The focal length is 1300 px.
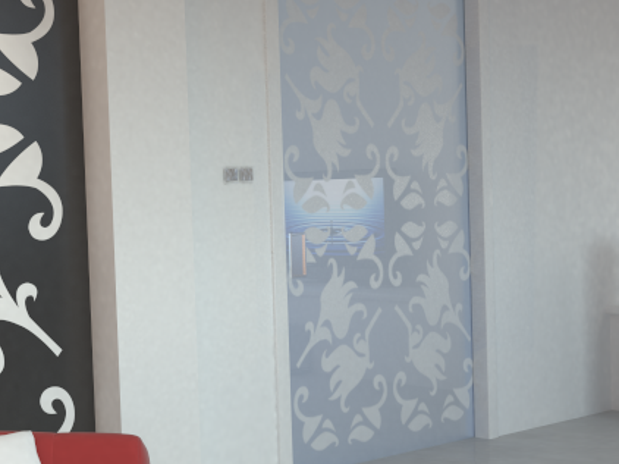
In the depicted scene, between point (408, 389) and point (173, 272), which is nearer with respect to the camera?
point (173, 272)

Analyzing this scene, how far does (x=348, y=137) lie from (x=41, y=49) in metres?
1.82

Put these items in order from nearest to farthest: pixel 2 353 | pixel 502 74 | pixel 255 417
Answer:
pixel 2 353 < pixel 255 417 < pixel 502 74

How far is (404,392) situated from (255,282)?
49.5 inches

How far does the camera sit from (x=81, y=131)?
5511mm

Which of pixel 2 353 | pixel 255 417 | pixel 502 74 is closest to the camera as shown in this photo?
pixel 2 353

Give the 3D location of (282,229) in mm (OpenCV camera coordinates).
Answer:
(-128, -10, 6214)

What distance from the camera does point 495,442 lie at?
712cm

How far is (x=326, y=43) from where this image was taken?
21.5 feet

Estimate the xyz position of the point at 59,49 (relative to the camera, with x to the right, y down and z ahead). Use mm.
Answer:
(-1034, -755, 5441)

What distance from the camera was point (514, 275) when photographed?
24.2 feet

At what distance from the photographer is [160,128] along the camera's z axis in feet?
18.2

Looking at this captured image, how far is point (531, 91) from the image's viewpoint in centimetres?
748

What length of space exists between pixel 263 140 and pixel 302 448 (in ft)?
5.08

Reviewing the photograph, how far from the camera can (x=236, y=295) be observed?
6061 mm

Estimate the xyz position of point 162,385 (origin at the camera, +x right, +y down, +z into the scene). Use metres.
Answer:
(-0.63, 0.65, 5.54)

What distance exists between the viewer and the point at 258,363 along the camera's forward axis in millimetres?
6148

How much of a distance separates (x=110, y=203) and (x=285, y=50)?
1428mm

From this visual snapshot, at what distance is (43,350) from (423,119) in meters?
2.60

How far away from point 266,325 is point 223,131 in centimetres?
94

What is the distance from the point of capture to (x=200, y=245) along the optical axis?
5.92m

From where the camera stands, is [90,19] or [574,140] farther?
[574,140]

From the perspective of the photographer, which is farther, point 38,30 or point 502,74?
point 502,74
